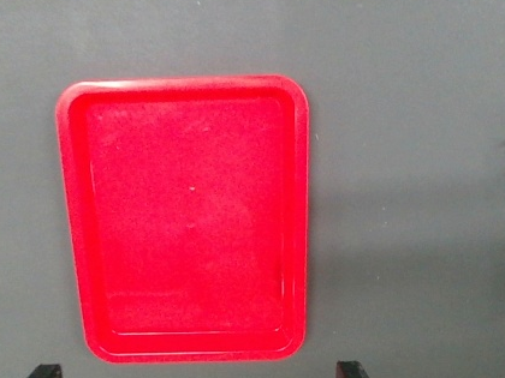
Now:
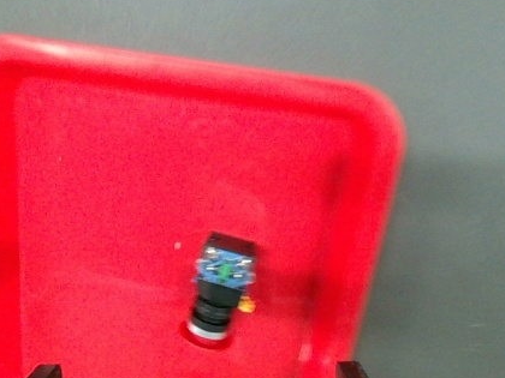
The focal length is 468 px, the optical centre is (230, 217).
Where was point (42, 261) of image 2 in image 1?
[112, 217]
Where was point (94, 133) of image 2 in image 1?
[134, 131]
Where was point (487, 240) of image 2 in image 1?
[375, 153]
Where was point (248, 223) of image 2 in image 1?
[233, 169]
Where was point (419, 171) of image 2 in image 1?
[325, 119]
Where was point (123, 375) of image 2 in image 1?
[172, 286]
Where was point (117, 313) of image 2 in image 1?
[162, 244]
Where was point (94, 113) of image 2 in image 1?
[132, 119]
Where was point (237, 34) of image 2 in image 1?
[206, 60]
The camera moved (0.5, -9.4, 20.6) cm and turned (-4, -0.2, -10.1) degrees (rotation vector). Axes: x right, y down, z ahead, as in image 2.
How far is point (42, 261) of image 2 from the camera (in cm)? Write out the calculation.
In image 1: (112, 217)
Lens distortion: small
Corrected for the turn = (112, 217) rotated by (4, 0.2, 10.1) degrees = (118, 164)
Disparity in y = 164 - 261 = -97 px
Pixels from centre = 164 - 217 = -53 px
Depth = (focal length * move down - pixels from centre * move ahead) / disparity = (468 * (-9.4) - (-53) * 20.6) / (-97) = (-4399.2 - (-1091.8)) / (-97) = -3307.4 / (-97) = 34.1 cm
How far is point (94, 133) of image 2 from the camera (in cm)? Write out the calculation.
In image 1: (134, 131)
Lens distortion: small
Corrected for the turn = (134, 131) rotated by (4, 0.2, 10.1) degrees = (154, 81)
Disparity in x = 154 - 94 = 60 px
Pixels from centre = 154 - 230 = -76 px
Depth = (focal length * move right - pixels from centre * move ahead) / disparity = (468 * 0.5 - (-76) * 20.6) / 60 = (234 - (-1565.6)) / 60 = 1799.6 / 60 = 30.0 cm
